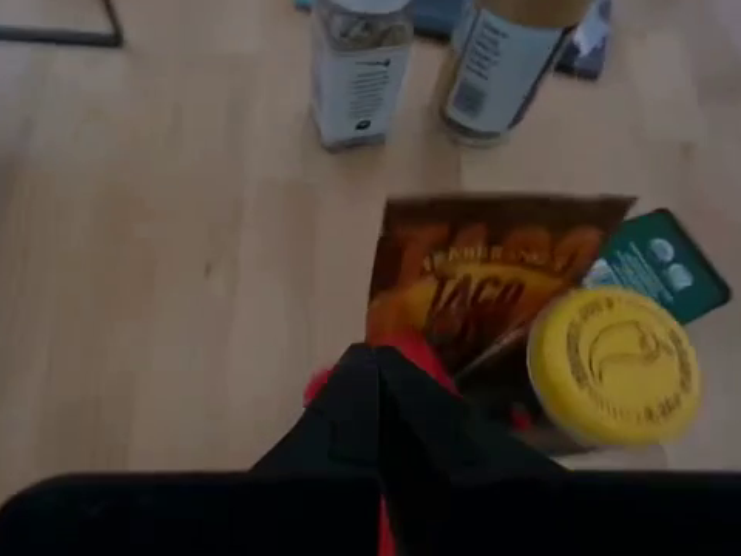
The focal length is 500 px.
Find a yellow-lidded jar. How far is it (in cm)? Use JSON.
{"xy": [610, 352], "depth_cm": 14.8}
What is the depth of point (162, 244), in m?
0.274
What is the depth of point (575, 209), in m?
0.154
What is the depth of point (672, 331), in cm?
15.1
